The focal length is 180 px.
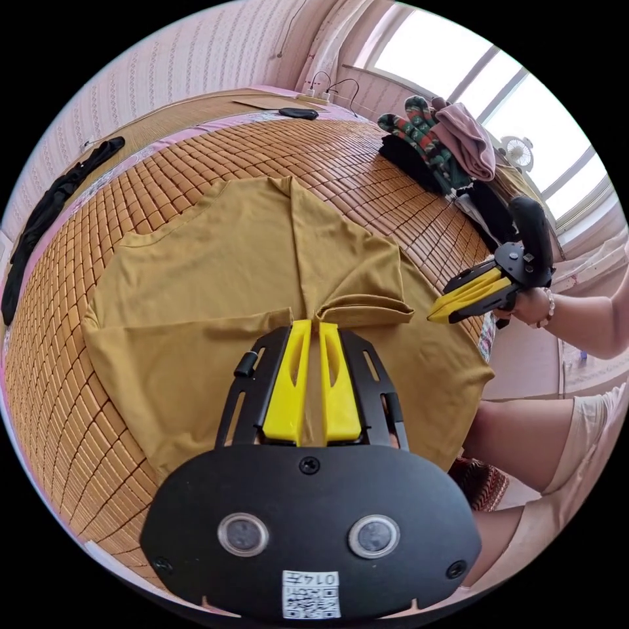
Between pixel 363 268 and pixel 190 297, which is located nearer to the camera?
pixel 190 297

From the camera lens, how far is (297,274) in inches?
9.11

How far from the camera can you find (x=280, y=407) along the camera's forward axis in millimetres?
69

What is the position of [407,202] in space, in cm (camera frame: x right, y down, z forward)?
(22.6, -29.4, 37.4)

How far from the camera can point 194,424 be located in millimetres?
148

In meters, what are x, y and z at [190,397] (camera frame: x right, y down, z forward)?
(-0.131, 0.079, 0.155)

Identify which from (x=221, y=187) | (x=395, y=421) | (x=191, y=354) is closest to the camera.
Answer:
(x=395, y=421)

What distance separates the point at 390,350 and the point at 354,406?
0.182 metres

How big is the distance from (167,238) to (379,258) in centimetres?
31.2

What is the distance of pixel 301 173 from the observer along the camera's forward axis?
0.300 meters

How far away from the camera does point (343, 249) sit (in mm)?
261

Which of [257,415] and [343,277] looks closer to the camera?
[257,415]

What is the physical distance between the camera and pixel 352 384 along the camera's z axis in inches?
3.13

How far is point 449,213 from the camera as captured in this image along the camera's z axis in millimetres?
446

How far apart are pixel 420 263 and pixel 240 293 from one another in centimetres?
30.8

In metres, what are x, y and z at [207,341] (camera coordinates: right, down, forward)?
(-0.118, 0.022, 0.178)

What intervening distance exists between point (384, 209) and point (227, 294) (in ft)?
1.141

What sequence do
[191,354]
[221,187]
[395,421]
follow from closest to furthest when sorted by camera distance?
[395,421]
[191,354]
[221,187]

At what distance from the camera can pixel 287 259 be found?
0.234m

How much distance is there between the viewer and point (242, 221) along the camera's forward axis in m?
0.232

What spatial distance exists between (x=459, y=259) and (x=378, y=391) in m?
0.478

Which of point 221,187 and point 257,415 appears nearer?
point 257,415

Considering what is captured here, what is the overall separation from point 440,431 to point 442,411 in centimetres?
3.3
